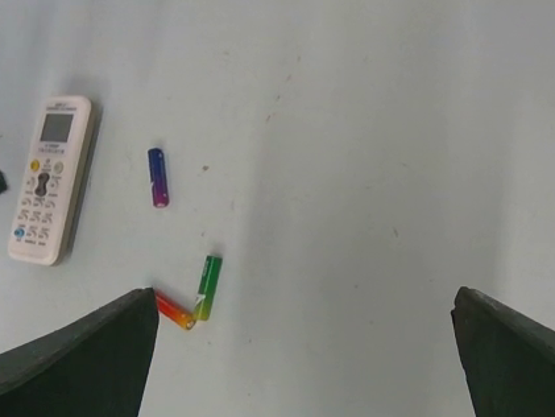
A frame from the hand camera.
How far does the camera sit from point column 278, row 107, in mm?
353 millimeters.
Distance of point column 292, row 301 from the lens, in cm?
32.0 centimeters.
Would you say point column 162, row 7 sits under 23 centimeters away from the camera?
No.
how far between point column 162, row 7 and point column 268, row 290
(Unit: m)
0.241 meters.
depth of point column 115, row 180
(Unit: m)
0.399 meters.
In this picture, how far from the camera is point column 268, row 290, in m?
0.328 meters.
